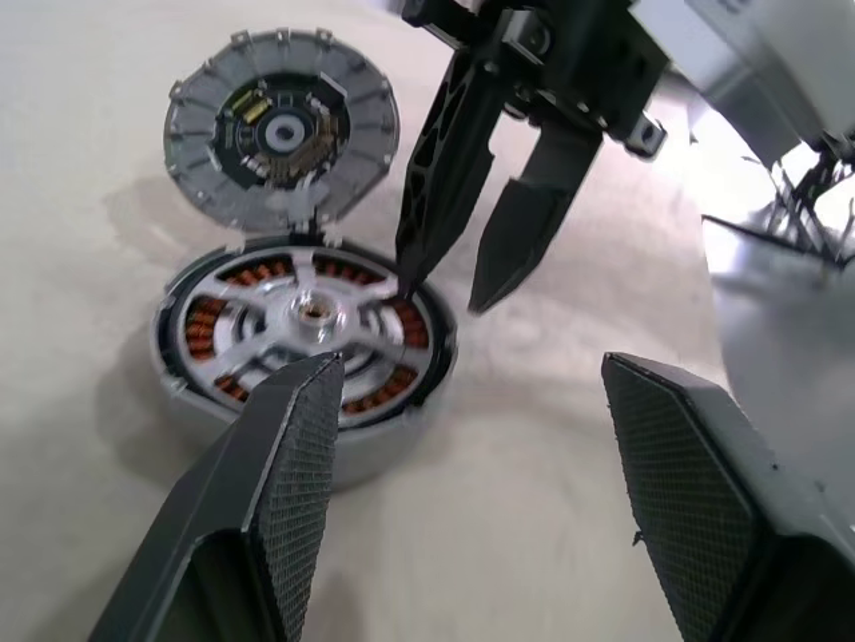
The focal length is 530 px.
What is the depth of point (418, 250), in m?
0.173
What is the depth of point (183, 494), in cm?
6.4
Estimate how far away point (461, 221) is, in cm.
17.1
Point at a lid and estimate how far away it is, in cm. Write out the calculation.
Location: (281, 134)
Opposite edges: (164, 130), (398, 130)
Apparent span = 398 - 164 = 234 px
Real span ~ 7.9 cm
Depth = focal length * real span / apparent span = 530 * 7.9 / 234 = 17.9 cm
